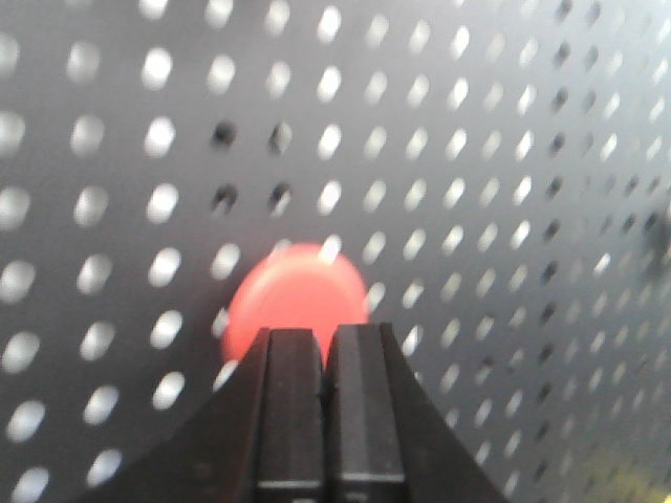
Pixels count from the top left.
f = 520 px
How far is the surface at 348,235 from the surface at 360,60 in inches? Round it.
2

Where along the depth axis is the surface at 52,138, counting from the camera in inches? Round it.
5

depth check: the surface at 82,95 vs the surface at 590,24, which is farther
surface at 590,24

Estimate depth: the surface at 360,60. Use inches. Round it.
6

Measure the straight-line distance from the surface at 287,156 to the surface at 82,95. Use inches. Round it.
2

In three-dimensional space, how far apart are the surface at 590,24 and the surface at 276,63 in inches? Round it.
5

